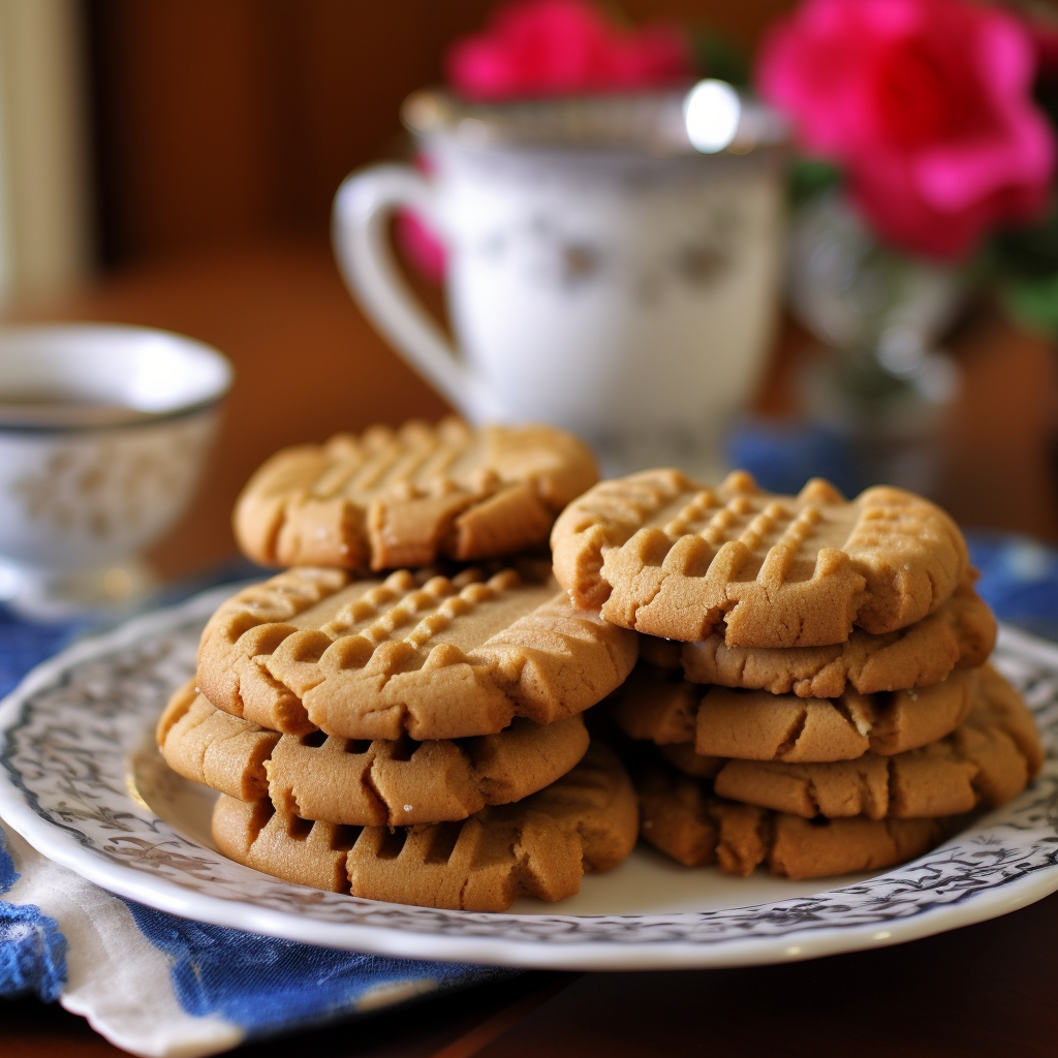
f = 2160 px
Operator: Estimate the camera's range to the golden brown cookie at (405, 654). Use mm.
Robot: Maybe 333mm.
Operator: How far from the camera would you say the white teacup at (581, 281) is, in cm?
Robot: Approximately 50.2cm.
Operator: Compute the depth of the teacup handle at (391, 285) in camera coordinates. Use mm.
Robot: Estimated at 535mm.
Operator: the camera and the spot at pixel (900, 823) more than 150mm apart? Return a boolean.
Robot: true
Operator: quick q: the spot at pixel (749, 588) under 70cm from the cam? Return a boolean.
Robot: true
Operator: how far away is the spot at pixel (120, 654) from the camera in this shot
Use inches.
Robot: It's about 15.8in away.
